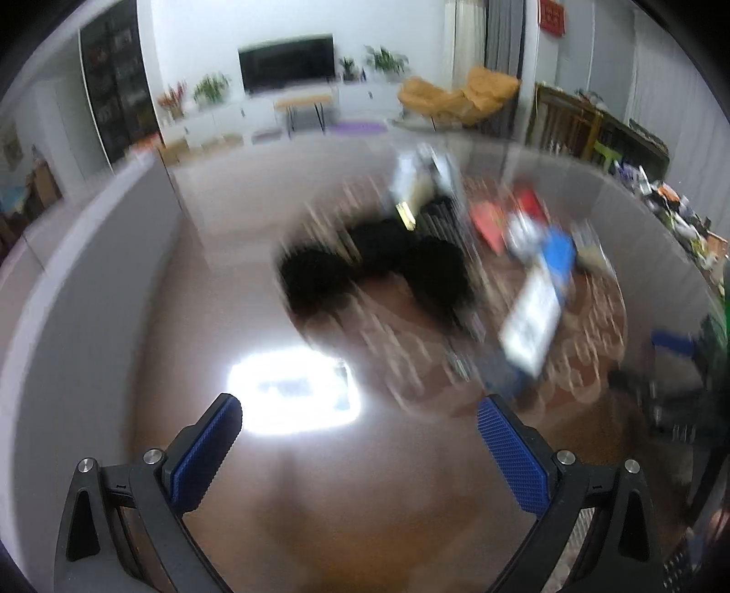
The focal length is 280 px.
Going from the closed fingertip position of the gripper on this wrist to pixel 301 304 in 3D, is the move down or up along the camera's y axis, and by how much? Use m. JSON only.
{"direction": "up", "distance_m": 0.043}

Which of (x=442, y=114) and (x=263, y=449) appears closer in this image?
(x=263, y=449)

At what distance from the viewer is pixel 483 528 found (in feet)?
0.39

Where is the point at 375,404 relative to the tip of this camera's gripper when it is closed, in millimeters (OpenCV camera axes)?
(11, 22, 43)

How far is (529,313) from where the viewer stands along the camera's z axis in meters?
0.16

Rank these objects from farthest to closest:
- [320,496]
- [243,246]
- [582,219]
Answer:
1. [582,219]
2. [243,246]
3. [320,496]

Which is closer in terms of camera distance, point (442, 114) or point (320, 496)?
point (320, 496)

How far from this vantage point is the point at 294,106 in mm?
1959

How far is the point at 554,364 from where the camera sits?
183 mm

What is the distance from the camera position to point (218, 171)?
425mm

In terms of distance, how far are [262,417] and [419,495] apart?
11.0cm

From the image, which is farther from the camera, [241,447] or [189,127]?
[189,127]

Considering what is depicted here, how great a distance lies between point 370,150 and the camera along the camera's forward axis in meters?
0.44

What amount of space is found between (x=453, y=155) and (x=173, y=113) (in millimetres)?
3268

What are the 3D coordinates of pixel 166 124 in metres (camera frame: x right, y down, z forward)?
(-2.101, -2.088, 1.995)

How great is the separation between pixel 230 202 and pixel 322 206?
0.14 meters

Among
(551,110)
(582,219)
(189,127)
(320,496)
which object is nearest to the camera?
(320,496)

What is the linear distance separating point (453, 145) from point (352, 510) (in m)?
0.59

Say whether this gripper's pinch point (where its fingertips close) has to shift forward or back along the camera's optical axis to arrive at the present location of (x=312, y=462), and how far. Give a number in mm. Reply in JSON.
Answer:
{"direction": "forward", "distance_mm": 21}

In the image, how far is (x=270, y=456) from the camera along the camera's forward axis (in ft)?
0.50

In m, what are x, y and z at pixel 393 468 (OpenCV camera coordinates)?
(0.021, 0.091, 0.148)

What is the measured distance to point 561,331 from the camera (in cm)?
20.1

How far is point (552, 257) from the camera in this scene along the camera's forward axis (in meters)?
0.19

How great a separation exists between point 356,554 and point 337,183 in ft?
1.30

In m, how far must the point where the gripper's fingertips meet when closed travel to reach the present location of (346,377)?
0.06

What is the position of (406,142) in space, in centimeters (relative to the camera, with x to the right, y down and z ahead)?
(9.4, -33.8, 46.8)

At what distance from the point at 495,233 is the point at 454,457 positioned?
21.4cm
